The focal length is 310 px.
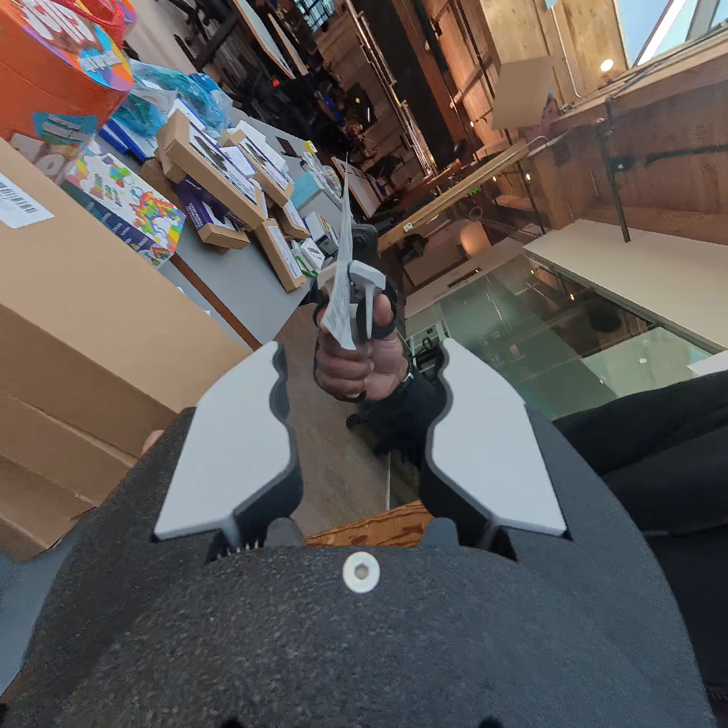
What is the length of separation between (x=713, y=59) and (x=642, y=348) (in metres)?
1.809

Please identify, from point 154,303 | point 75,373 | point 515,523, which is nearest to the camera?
point 515,523

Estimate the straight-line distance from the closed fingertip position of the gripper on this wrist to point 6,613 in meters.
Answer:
0.394

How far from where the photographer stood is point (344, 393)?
326 mm

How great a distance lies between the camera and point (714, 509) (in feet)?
0.836

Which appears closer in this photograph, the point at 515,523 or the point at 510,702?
the point at 510,702

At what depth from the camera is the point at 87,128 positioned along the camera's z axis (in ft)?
0.930

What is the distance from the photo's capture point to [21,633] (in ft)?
0.860

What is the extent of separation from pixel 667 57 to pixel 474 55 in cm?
357.4

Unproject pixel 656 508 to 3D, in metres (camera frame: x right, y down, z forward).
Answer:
(0.273, 0.135, 0.285)

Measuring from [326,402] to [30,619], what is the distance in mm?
2098

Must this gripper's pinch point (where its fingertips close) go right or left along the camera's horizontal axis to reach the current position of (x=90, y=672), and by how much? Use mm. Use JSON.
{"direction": "left", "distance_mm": 37}

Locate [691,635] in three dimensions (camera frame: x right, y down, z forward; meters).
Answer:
(0.243, 0.201, 0.227)

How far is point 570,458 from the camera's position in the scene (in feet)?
0.241

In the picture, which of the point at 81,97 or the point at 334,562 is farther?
the point at 81,97

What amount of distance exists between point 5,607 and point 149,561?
0.380m

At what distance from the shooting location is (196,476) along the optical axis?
2.73 inches

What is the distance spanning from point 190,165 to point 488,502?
77.3 centimetres

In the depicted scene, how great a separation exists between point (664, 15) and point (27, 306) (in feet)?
18.819

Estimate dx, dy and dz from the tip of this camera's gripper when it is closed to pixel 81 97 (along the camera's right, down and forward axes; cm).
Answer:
(-23.7, -21.4, 11.3)

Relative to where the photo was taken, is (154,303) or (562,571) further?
(154,303)

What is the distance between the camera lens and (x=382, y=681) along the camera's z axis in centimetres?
3.9

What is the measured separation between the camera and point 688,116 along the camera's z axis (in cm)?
251.9

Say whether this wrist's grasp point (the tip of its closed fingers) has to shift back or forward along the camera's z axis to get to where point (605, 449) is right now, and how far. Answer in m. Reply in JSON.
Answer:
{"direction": "forward", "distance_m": 0.241}

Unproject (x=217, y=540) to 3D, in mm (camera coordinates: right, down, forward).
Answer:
(-28, 34, 59)

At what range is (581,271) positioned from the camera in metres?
3.328

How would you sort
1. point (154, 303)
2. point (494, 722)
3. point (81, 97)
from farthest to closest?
point (81, 97) > point (154, 303) > point (494, 722)
